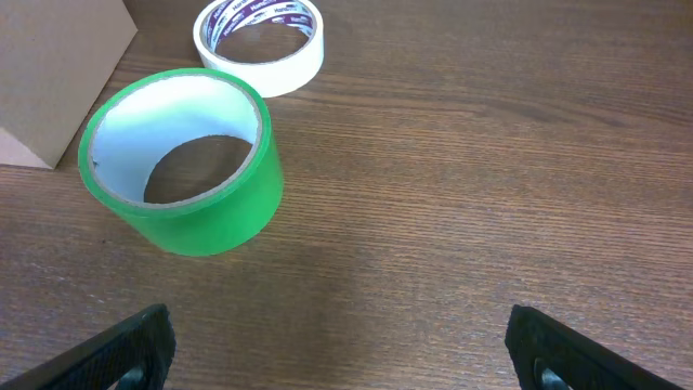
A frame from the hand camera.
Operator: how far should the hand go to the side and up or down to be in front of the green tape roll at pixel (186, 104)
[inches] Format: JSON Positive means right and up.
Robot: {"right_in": -3.6, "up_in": 1.3}
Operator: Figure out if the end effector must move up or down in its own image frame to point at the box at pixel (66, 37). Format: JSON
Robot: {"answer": "up"}
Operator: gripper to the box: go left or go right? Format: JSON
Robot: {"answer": "left"}
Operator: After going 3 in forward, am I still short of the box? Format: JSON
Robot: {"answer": true}
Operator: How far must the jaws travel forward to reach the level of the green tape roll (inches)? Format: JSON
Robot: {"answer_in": 5.2}
